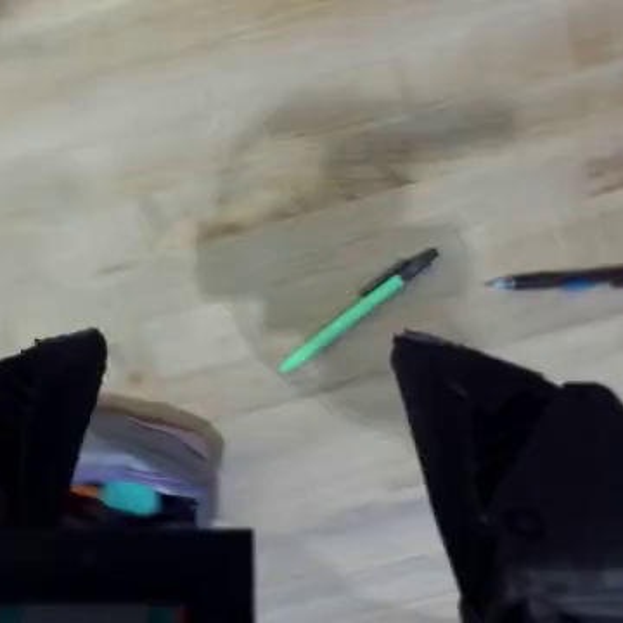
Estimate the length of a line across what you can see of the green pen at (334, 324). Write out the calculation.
Real span ≈ 14.6 cm
Edge pixels: (278, 367), (434, 249)
Span in the image = √((434 − 278)² + (367 − 249)²) = 196 px
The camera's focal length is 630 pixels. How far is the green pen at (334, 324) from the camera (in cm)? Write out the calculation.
Distance = focal length × real span / span in the image = 630 × 14.6 / 196 = 46.9 cm
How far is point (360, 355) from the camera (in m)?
0.484
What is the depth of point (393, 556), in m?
0.502
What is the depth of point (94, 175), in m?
0.478
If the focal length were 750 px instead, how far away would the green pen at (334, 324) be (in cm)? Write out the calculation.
Distance = focal length × real span / span in the image = 750 × 14.6 / 196 = 55.9 cm
